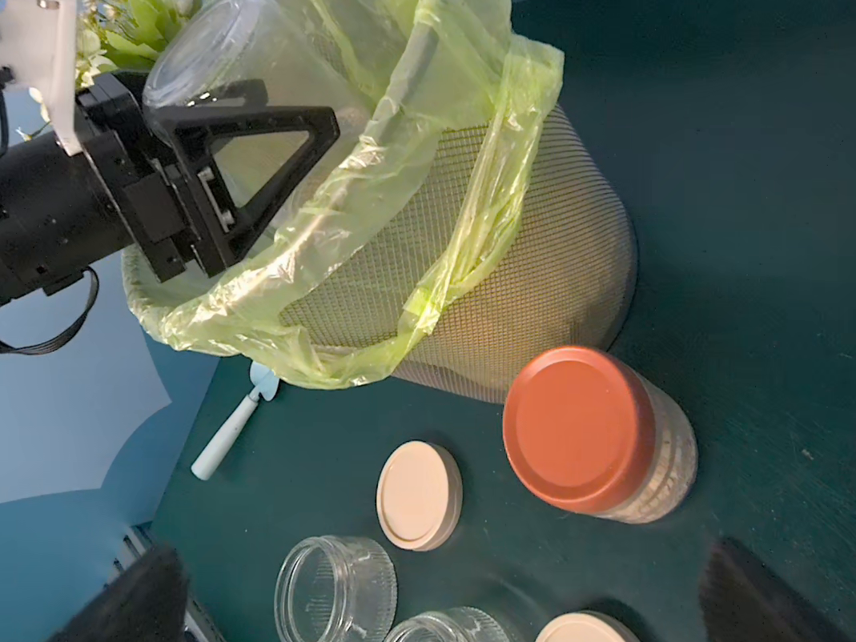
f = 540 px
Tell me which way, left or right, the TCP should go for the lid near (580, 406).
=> right
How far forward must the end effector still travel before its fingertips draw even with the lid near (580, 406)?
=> approx. 17.1 centimetres
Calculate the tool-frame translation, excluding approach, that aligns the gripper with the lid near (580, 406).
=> 8.1 centimetres right / 10.3 centimetres down
